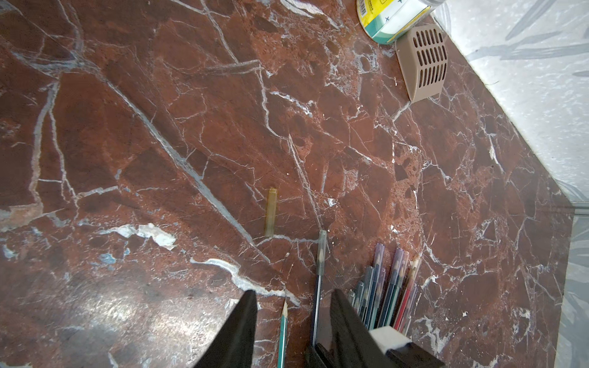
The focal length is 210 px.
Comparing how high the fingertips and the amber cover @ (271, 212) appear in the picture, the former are lower.
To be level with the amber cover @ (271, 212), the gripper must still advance 0.118m.
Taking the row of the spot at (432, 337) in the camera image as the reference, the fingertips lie above it.
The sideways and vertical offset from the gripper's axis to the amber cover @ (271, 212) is 0.023m left and 0.035m down.
